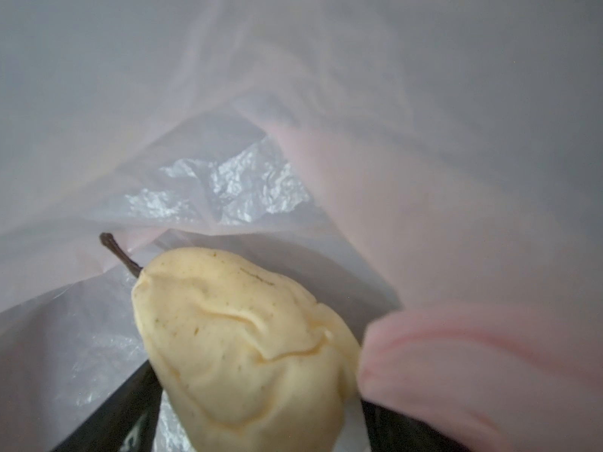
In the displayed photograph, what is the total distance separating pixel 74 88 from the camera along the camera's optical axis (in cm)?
15.3

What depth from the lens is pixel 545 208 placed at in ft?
0.503

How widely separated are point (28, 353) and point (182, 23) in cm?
21.7

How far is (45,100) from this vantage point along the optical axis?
15.0 cm

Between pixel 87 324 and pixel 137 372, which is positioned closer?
pixel 137 372

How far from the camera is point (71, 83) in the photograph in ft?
0.504

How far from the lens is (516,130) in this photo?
163 mm

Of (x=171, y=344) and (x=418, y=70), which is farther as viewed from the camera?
(x=418, y=70)

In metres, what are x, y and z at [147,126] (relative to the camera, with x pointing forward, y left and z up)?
(0.149, 0.099, 0.060)

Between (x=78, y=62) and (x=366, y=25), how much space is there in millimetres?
200

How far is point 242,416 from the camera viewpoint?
0.073m

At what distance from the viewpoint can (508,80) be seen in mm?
170

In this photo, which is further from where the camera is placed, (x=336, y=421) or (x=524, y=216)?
(x=524, y=216)

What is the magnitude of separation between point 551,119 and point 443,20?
0.276 feet

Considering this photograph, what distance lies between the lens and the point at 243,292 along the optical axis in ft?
0.283

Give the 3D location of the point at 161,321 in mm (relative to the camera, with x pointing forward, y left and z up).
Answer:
(80, 48, -30)

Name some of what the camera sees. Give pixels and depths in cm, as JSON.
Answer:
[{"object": "cream pear", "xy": [245, 344], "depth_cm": 7.9}]

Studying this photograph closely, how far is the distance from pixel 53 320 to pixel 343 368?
156 mm
